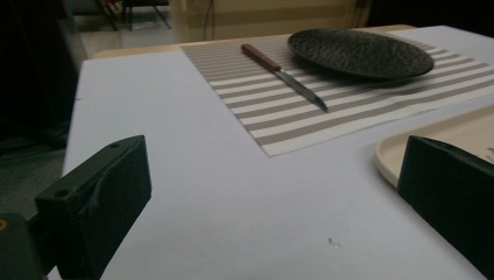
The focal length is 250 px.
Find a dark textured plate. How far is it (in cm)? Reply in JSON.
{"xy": [359, 53], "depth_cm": 40.7}
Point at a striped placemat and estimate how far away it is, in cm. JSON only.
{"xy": [325, 110], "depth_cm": 27.2}
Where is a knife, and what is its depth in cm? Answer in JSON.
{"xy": [283, 75], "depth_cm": 33.4}
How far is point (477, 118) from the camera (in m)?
0.27
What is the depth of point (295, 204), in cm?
17.5
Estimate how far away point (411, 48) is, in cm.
39.7
